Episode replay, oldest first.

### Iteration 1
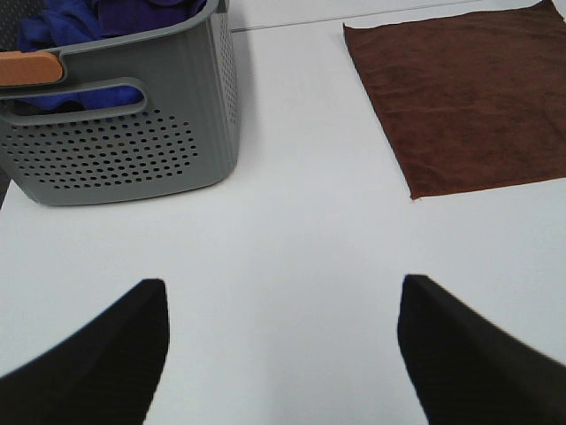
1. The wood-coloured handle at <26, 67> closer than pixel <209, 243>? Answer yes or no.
Yes
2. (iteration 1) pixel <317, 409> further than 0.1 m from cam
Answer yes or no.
Yes
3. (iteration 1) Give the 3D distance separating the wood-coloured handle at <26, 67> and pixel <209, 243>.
0.216 m

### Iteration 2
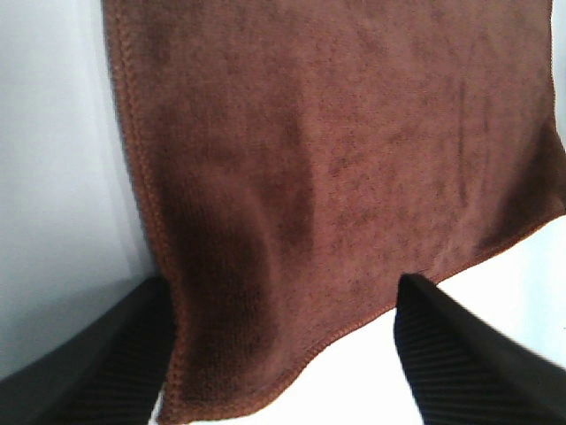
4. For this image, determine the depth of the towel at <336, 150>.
0.167 m

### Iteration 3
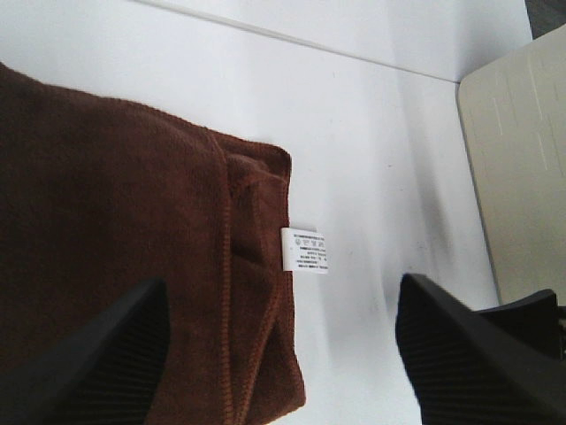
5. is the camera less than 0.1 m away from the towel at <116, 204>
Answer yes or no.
No
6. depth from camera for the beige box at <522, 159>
0.371 m
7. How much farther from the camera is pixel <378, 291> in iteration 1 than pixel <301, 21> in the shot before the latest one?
0.243 m
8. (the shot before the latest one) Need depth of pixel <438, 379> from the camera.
0.095 m
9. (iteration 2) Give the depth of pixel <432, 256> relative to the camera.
0.223 m
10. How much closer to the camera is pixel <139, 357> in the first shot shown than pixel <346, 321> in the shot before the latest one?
0.082 m
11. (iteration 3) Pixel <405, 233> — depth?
0.340 m
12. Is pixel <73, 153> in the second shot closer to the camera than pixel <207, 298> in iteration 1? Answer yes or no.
Yes
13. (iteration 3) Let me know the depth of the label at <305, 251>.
0.260 m
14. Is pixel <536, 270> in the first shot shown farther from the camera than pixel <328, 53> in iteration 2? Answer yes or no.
Yes
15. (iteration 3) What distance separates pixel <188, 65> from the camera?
0.253 m
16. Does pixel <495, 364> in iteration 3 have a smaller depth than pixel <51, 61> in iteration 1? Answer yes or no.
Yes
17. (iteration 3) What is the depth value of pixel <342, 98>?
0.329 m
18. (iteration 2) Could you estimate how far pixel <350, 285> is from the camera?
0.180 m
